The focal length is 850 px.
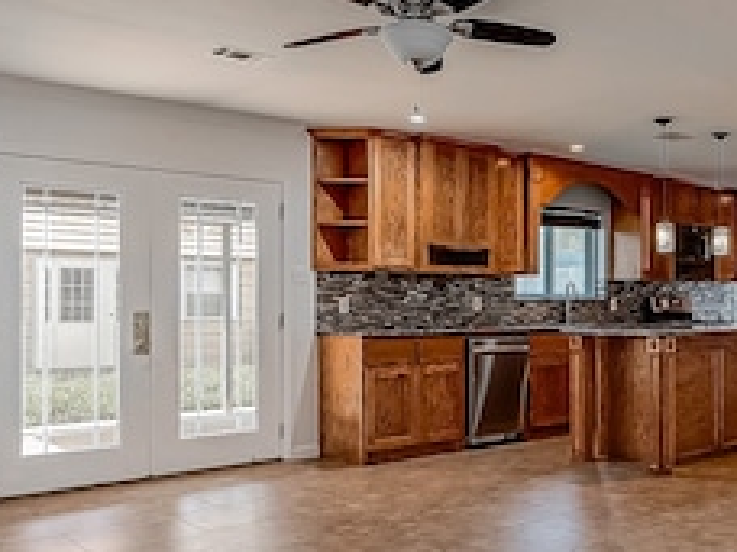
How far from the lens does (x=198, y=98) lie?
5.94 m

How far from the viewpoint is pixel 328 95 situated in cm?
566

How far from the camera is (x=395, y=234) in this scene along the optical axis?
6.76 metres

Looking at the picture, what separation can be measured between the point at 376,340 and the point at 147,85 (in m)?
2.28

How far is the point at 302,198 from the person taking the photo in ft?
21.9

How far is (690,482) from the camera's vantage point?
514 centimetres

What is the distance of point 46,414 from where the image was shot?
226 inches

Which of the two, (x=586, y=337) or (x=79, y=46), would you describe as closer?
(x=79, y=46)

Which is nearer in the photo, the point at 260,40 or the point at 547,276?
the point at 260,40

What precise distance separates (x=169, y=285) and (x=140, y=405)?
0.81 metres

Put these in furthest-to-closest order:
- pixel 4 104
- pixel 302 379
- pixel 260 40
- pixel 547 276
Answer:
1. pixel 547 276
2. pixel 302 379
3. pixel 4 104
4. pixel 260 40

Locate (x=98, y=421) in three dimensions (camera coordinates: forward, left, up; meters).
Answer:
(5.89, 1.64, -0.94)

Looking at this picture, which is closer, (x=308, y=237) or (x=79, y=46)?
(x=79, y=46)

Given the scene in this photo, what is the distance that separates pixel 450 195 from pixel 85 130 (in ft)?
8.87

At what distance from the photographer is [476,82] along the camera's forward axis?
203 inches

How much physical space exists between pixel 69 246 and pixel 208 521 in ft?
6.72

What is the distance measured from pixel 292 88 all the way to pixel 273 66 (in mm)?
498

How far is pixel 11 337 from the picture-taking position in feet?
18.5

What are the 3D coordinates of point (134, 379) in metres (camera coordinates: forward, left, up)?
(5.99, 1.45, -0.69)

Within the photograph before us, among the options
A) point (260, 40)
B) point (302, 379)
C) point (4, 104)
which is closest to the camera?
point (260, 40)

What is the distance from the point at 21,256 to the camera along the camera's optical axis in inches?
224

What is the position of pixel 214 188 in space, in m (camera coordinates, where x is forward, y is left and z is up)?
(6.31, 0.99, 0.60)

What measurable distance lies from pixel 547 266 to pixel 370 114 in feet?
9.60
